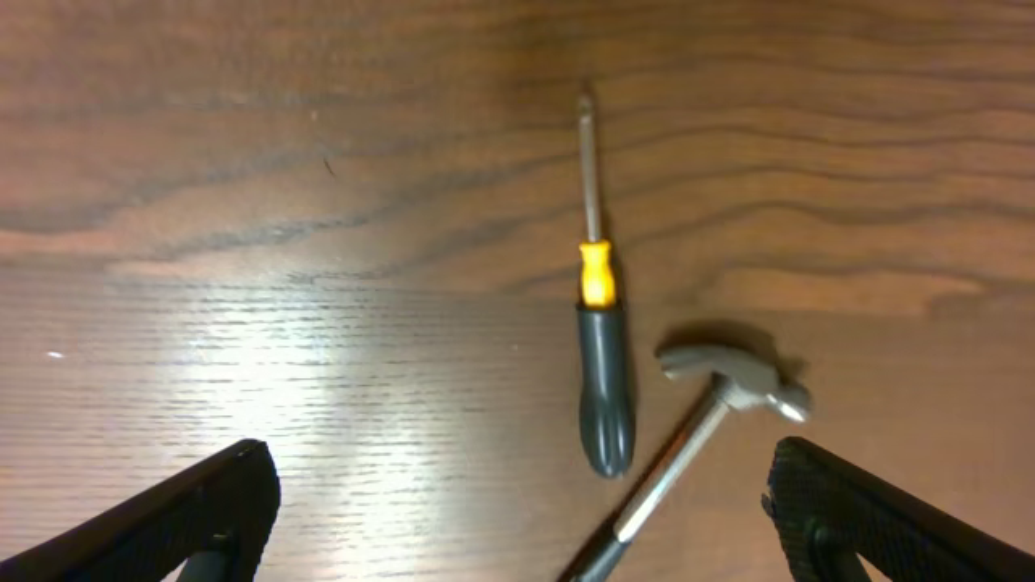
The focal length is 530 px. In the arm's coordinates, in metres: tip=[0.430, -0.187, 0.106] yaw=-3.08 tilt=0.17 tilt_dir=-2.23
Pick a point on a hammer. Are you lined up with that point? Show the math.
Hammer: pixel (746, 388)
Where the gripper would land: (481, 291)
Error right in the picture ≈ 0.104 m
Error up in the picture ≈ -0.038 m
Picture right, in the arm's axes = (cos(yaw), sin(yaw)) = (cos(-3.08), sin(-3.08)) = (-0.998, -0.062)
Picture up, in the arm's axes = (-sin(yaw), cos(yaw)) = (0.062, -0.998)
Move = error right * picture right + error up * picture up = 0.104 * (-0.998, -0.062) + (-0.038) * (0.062, -0.998) = (-0.106, 0.031) m
New position = tip + move = (0.430, -0.187) + (-0.106, 0.031) = (0.324, -0.156) m
Distance to move = sqrt((-0.106)^2 + 0.031^2) = 0.110 m
Lined up (within 0.02 m)? 0.110 >= 0.02, so no
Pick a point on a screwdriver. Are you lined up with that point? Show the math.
Screwdriver: pixel (605, 403)
Where the gripper would land: (481, 291)
Error right in the picture ≈ 0.047 m
Error up in the picture ≈ -0.042 m
Picture right, in the arm's axes = (cos(yaw), sin(yaw)) = (cos(-3.08), sin(-3.08)) = (-0.998, -0.062)
Picture up, in the arm's axes = (-sin(yaw), cos(yaw)) = (0.062, -0.998)
Move = error right * picture right + error up * picture up = 0.047 * (-0.998, -0.062) + (-0.042) * (0.062, -0.998) = (-0.050, 0.039) m
New position = tip + move = (0.430, -0.187) + (-0.050, 0.039) = (0.380, -0.148) m
Distance to move = sqrt((-0.050)^2 + 0.039^2) = 0.063 m
Lined up (within 0.02 m)? 0.063 >= 0.02, so no
